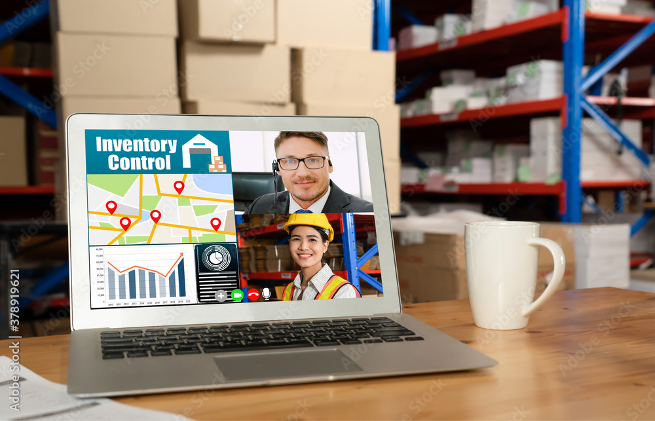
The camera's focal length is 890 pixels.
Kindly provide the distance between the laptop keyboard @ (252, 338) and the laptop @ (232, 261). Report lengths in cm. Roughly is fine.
It comes to 10 centimetres.

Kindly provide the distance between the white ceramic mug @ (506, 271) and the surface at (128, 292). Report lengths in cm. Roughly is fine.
It comes to 34 centimetres.

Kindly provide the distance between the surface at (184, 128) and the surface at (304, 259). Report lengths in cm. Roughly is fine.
It comes to 17 centimetres.

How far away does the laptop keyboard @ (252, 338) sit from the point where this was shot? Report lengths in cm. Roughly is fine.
Close to 73 centimetres.

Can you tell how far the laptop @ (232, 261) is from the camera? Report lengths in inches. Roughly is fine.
Somewhere near 32 inches.

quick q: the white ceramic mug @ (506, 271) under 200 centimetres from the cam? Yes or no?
yes

